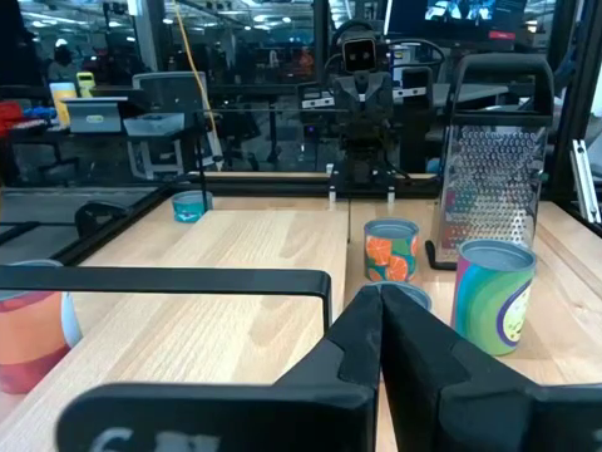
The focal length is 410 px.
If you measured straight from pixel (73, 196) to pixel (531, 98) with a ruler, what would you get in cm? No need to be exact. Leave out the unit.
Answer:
403
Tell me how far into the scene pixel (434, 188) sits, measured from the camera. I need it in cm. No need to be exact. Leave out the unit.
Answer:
74
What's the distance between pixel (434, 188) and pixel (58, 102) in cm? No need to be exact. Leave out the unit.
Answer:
211
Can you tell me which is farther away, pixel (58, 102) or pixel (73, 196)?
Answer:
pixel (73, 196)
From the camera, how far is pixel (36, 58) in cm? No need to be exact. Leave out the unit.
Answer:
289
